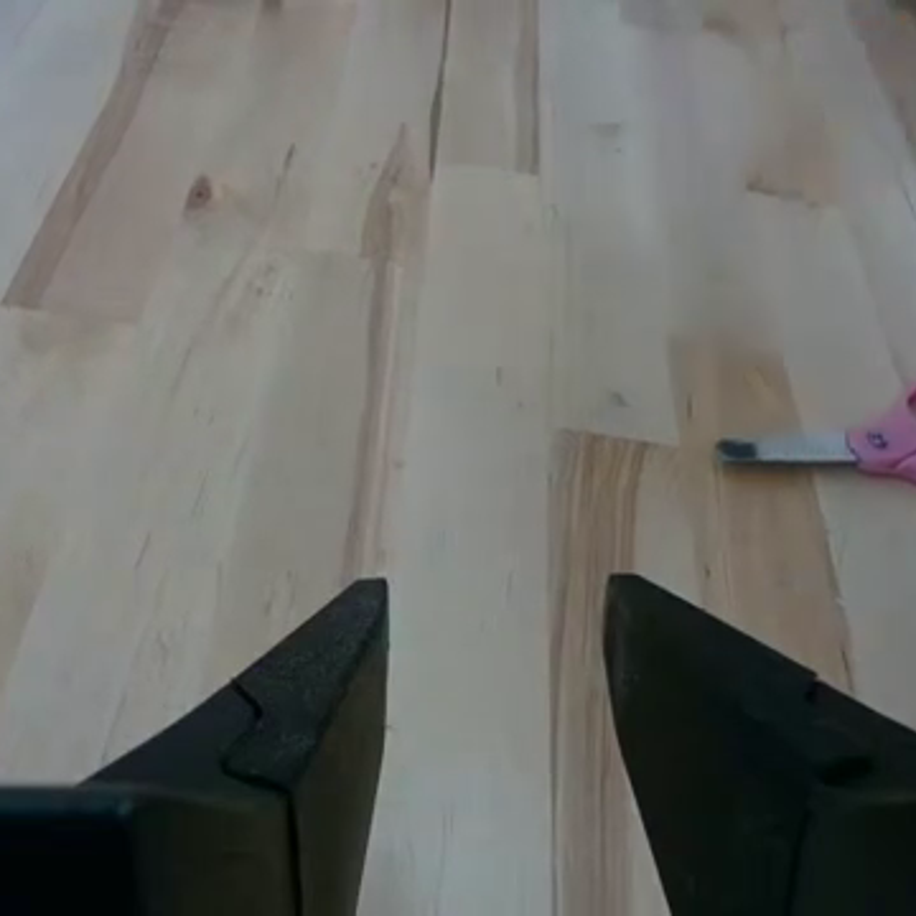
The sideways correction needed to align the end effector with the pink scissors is 15 centimetres right.
